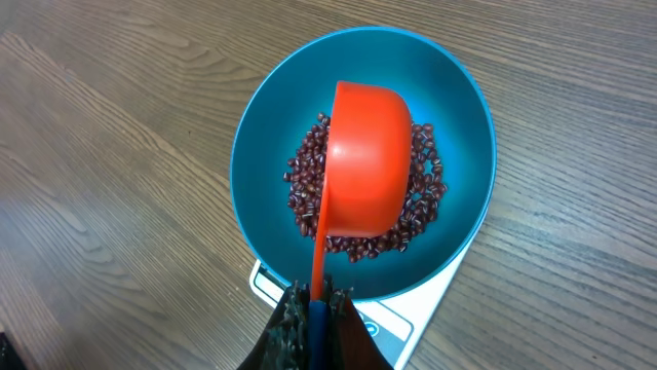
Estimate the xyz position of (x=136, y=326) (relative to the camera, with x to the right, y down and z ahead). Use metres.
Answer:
(-0.220, 0.165, 0.382)

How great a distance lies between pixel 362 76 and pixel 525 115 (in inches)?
5.14

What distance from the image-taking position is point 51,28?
563mm

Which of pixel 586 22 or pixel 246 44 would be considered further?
pixel 246 44

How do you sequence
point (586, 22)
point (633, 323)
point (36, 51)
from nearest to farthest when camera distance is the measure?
point (633, 323) → point (586, 22) → point (36, 51)

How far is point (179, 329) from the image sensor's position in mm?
356

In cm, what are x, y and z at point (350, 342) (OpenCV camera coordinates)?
(0.5, 3.0, 6.2)

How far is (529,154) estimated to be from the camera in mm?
252

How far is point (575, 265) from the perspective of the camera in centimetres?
23.0

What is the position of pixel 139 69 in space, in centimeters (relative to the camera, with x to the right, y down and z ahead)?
(-25.5, -15.6, 45.2)

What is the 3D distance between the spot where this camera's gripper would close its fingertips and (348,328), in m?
0.028

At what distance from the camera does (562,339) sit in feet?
0.744

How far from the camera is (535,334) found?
23.3 cm

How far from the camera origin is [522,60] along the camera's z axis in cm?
26.5

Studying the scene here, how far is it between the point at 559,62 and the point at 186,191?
1.245ft

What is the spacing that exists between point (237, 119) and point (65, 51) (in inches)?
15.35

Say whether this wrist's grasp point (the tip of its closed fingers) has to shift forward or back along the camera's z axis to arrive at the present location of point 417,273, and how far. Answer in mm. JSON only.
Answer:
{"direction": "forward", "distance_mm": 92}

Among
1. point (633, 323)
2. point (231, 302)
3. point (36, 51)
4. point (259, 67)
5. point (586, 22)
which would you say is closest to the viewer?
point (633, 323)

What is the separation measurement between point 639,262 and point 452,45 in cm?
21.0

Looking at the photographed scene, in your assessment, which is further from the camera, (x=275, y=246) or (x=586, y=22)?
(x=586, y=22)

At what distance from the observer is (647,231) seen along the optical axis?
0.218 meters

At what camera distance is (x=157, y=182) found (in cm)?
40.4

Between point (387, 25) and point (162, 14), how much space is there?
1.061 ft

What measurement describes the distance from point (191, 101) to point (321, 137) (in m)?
0.220

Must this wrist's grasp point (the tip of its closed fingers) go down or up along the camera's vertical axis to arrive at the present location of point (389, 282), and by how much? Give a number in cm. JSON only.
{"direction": "down", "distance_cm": 2.5}

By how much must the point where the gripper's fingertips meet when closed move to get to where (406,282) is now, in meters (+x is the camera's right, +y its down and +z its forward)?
(0.045, 0.021, 0.092)

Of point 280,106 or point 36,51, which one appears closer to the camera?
point 280,106
